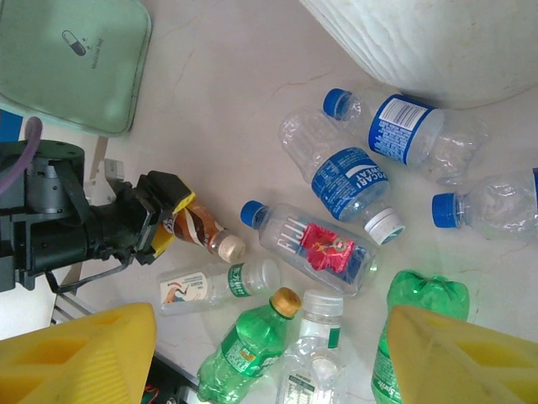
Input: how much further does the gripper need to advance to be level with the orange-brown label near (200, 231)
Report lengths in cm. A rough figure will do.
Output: 28
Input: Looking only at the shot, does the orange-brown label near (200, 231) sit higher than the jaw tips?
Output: yes
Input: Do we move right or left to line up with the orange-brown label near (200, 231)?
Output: left
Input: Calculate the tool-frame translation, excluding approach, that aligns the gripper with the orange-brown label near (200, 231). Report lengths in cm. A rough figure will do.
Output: left by 9; down by 15
